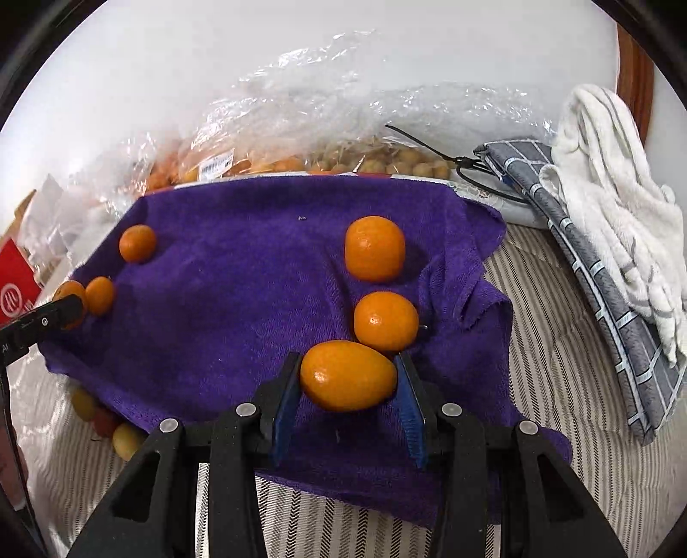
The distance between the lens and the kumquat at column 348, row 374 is 99 mm.
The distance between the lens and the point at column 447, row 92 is 183 mm.
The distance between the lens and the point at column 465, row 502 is 41 mm.
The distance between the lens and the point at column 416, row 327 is 126 mm.
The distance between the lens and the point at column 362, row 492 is 73 mm.
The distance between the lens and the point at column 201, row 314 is 159 mm.
